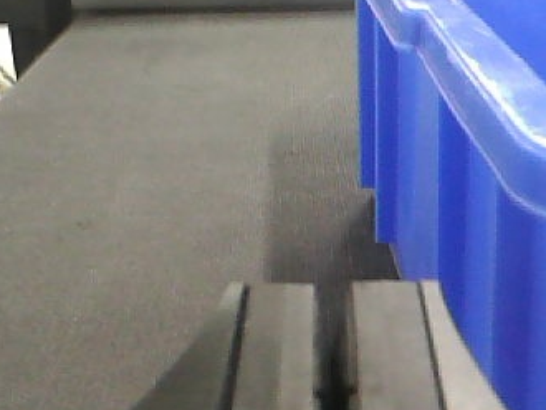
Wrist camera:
- How far is the surface at (331, 240) from me, looking through this camera? Use centimeters. Use a full sentence.
- The surface at (331, 240) sits 48.8 cm from the camera.
- Compute the depth of the surface at (98, 202) in camera coordinates. Use centimeters. Use a full sentence.
- In camera coordinates, the surface at (98, 202) has a depth of 54.7 cm.
- Please tell me the depth of the surface at (475, 285) as seen from the camera. Use centimeters. Use a full sentence.
- The surface at (475, 285) is at a depth of 25.6 cm.
- If I drew a straight line from the surface at (280, 296) to the surface at (98, 202), how long would it be? Use centimeters. Use a full sentence.
- In the real scene, the surface at (280, 296) and the surface at (98, 202) are separated by 46.0 cm, point to point.
- For this image, determine the depth of the surface at (280, 296). Use centimeters. Use a full sentence.
- From the viewpoint of this photo, the surface at (280, 296) is 10.2 cm away.
- Can you tell how far the surface at (323, 349) is from the camera? Use centimeters. Use a full sentence.
- The surface at (323, 349) sits 9.4 cm from the camera.
